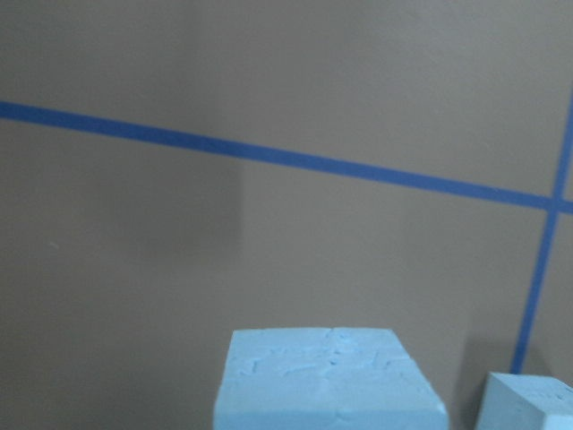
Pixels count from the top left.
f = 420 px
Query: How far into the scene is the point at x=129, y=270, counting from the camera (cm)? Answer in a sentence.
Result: The point at x=129, y=270 lies at roughly 26.4 centimetres from the camera.
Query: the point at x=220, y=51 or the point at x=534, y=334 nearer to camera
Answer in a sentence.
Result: Of the two, the point at x=220, y=51 and the point at x=534, y=334, the one nearest the camera is the point at x=220, y=51.
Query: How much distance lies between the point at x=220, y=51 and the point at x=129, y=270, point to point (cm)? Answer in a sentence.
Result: From the point at x=220, y=51 to the point at x=129, y=270 it is 14.9 centimetres.
